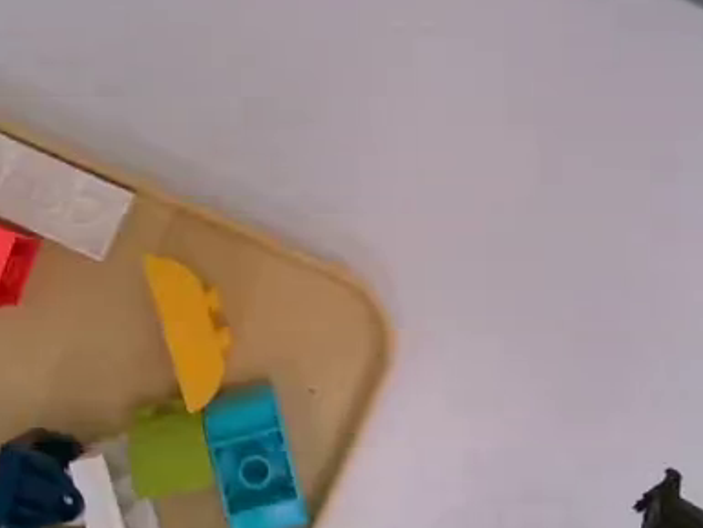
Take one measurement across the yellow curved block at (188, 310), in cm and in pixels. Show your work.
Real size: about 5.6 cm
Edge pixels: (174, 260), (214, 395)
Size in pixels = sqrt((214 - 174)^2 + (395 - 260)^2) = 141 px
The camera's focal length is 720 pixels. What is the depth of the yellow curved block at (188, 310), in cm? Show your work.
Distance from the camera = focal length * real size / size in pixels = 720 * 5.6 / 141 = 28.6 cm
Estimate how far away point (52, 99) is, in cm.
31.8
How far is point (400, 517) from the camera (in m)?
0.320
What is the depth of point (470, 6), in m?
0.321
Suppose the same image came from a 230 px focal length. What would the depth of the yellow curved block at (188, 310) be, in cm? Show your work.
Distance from the camera = focal length * real size / size in pixels = 230 * 5.6 / 141 = 9.1 cm
